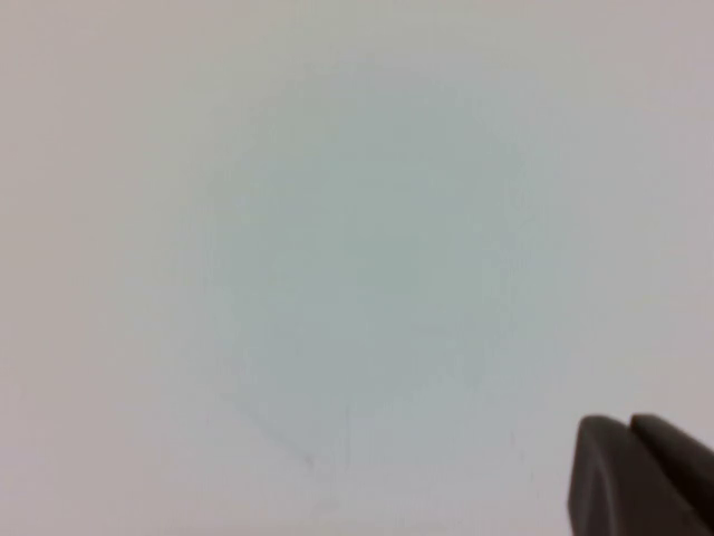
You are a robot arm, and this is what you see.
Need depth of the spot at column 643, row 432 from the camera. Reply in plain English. I'd estimate 10.6 centimeters.
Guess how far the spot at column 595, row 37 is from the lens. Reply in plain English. That's 34.4 centimeters.
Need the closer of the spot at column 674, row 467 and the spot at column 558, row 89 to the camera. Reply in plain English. The spot at column 674, row 467 is closer to the camera.
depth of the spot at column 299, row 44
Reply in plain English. Close to 34.8 centimeters.
